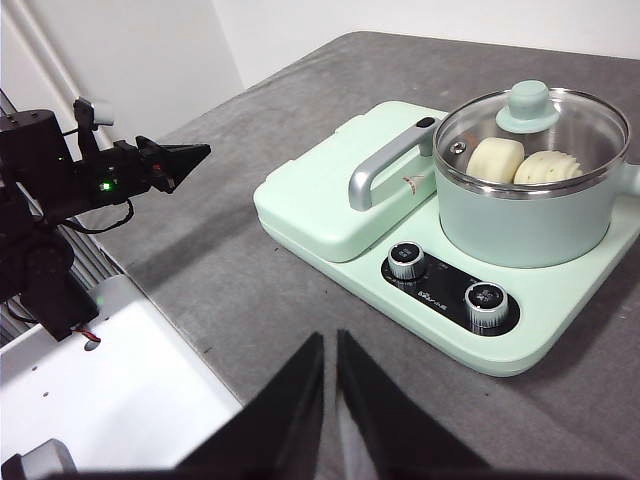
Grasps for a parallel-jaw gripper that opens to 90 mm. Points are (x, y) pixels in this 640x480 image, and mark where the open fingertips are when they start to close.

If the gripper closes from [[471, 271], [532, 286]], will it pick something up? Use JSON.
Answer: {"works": false, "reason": "misses"}

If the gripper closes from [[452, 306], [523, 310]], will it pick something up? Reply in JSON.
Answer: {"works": true}

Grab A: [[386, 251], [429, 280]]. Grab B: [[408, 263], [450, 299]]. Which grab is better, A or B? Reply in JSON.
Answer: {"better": "A", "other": "finger_hits_object"}

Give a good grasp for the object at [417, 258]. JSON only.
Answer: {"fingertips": [[385, 247], [434, 284]]}

